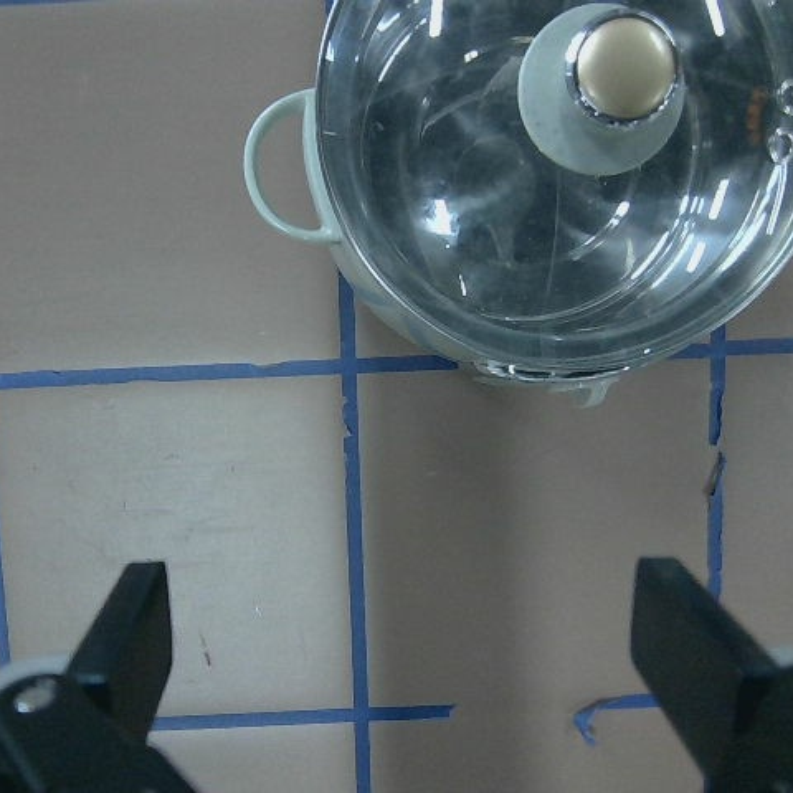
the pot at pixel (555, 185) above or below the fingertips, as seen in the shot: above
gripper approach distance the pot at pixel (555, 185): 307 mm
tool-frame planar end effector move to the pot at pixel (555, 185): right 102 mm, then up 96 mm
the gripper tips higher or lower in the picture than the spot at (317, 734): higher
